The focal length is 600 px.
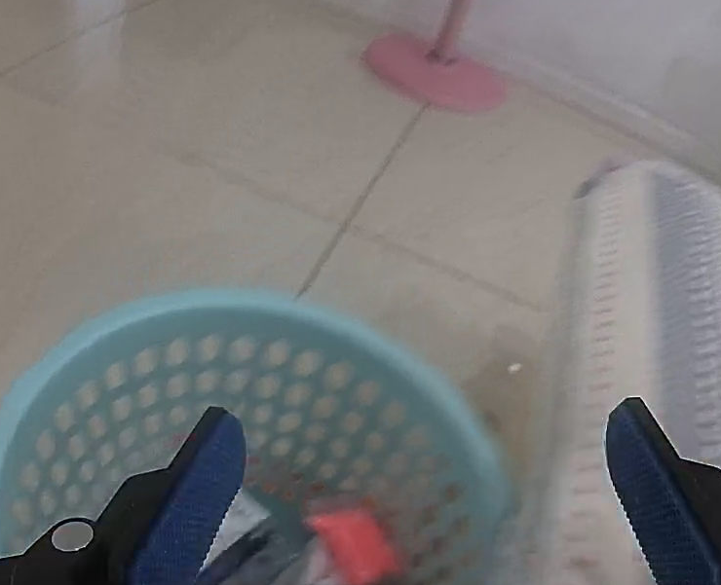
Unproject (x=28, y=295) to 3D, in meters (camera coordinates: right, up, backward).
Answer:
(-0.437, -0.009, -0.702)

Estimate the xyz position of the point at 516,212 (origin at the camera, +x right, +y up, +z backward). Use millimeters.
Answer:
(297, 152, -1113)

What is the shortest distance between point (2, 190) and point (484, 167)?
913 mm

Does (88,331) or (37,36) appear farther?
(37,36)

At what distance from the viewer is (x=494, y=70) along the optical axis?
1.60 meters

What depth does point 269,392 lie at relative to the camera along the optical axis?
0.39 m

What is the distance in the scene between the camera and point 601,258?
38.2 centimetres

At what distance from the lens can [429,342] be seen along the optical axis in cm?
82.8

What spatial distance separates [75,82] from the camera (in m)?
1.06

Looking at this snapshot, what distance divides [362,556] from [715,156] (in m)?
1.65

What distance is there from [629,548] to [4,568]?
22.9cm

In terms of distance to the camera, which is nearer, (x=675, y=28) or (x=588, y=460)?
(x=588, y=460)

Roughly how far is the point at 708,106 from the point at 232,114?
50.74 inches

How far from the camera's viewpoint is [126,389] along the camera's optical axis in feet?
1.11

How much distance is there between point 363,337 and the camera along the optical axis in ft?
1.17

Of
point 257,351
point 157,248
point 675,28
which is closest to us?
point 257,351

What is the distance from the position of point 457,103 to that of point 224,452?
133.3 centimetres

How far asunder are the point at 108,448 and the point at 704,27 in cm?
165.6

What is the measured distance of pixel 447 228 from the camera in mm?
1021

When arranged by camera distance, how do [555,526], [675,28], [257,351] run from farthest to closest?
[675,28] → [257,351] → [555,526]

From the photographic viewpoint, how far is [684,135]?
1.52 m

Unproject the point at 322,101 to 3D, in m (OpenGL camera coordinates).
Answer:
(-0.086, 0.399, -1.217)

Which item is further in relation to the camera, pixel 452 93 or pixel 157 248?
pixel 452 93
